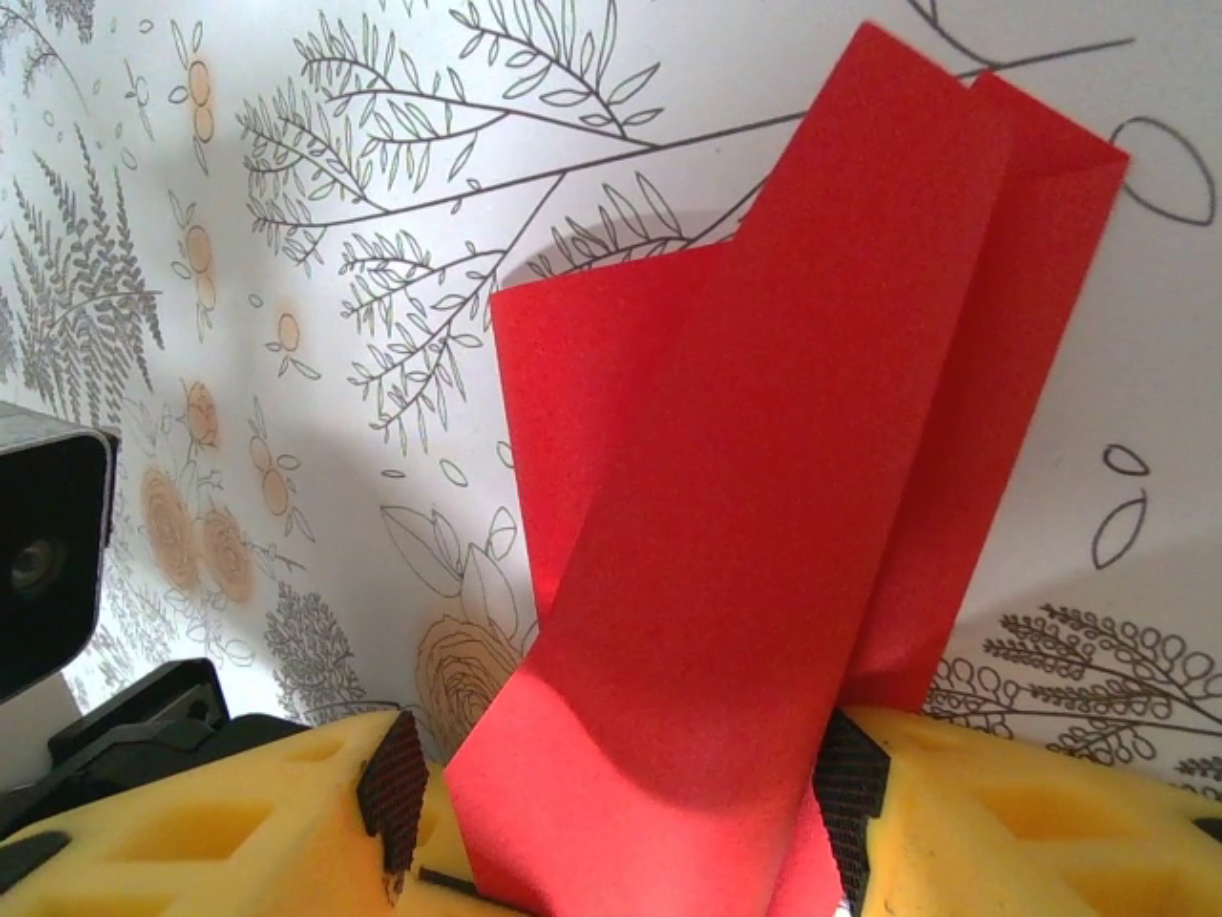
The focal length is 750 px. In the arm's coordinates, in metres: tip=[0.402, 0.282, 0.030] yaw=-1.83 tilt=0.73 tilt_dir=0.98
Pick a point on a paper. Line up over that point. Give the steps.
Paper: pixel (764, 480)
Going straight down, the gripper lands at: (626, 742)
Offset right in the image ≈ 0.016 m
Offset up in the image ≈ 0.035 m
Image right, in the arm's axes = (cos(yaw), sin(yaw)) = (cos(-1.83), sin(-1.83)) = (-0.256, -0.967)
Image up, in the arm's axes = (-sin(yaw), cos(yaw)) = (0.967, -0.256)
Move = offset right * image right + offset up * image up = 0.016 * (-0.256, -0.967) + 0.035 * (0.967, -0.256) = (0.030, -0.024) m
New position = tip + move = (0.402, 0.282) + (0.030, -0.024) = (0.432, 0.258) m
Distance to move = sqrt(0.030^2 + (-0.024)^2) = 0.038 m
Lined up already (within 0.02 m)? 0.038 >= 0.02, so no
